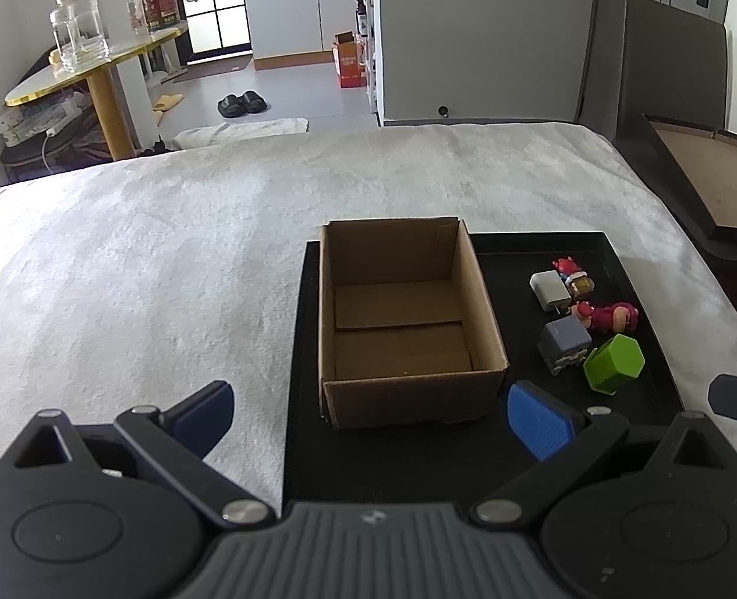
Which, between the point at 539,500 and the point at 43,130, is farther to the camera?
the point at 43,130

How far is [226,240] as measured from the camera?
24.37 inches

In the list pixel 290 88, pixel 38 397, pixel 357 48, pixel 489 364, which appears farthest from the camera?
pixel 290 88

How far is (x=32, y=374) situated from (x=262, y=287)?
13.99 inches

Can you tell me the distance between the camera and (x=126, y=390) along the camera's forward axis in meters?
0.437

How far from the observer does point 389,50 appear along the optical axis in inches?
60.15

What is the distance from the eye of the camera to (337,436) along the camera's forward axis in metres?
0.393

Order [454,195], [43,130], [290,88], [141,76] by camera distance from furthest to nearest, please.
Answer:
[290,88] → [141,76] → [43,130] → [454,195]

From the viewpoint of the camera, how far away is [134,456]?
0.078 meters

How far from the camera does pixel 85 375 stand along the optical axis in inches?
17.77

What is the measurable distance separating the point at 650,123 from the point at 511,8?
1031 mm

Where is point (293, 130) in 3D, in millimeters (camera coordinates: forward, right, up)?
(1828, -343, 763)

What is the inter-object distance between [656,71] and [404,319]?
35.80 inches

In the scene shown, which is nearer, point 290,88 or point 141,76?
point 141,76

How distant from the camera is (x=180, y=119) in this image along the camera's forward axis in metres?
2.110

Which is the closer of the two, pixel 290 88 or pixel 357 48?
pixel 357 48

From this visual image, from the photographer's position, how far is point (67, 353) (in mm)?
475

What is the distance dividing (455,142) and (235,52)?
9.575 feet

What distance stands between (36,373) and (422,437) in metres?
0.506

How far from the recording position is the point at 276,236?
620mm

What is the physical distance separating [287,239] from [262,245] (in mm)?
38

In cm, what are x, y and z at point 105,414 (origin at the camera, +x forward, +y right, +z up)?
(41.7, -30.1, -13.4)

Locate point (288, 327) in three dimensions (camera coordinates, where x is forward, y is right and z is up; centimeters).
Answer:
(49.3, -9.2, -3.2)
